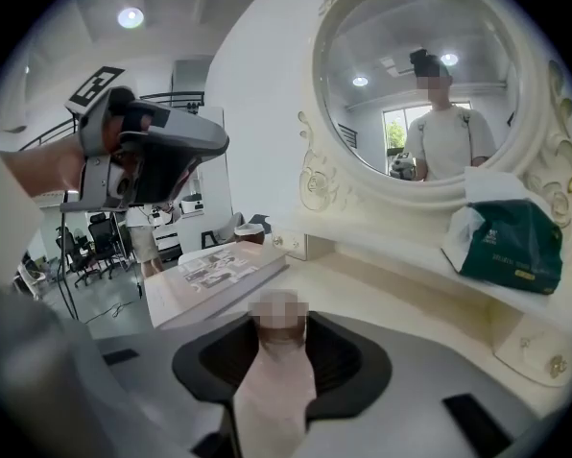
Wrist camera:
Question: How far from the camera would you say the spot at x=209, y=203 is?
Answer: The camera is 1.380 m from the spot at x=209, y=203.

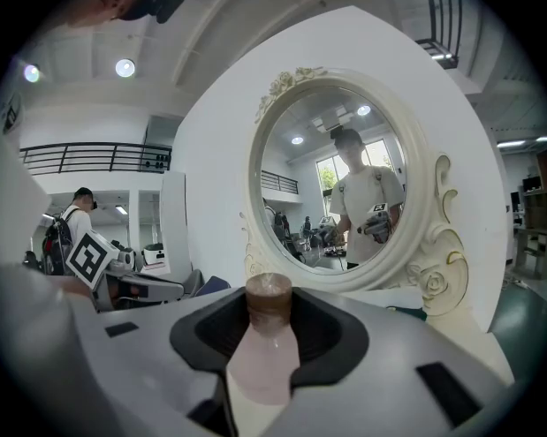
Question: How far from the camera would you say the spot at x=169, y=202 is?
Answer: The camera is 1.281 m from the spot at x=169, y=202.

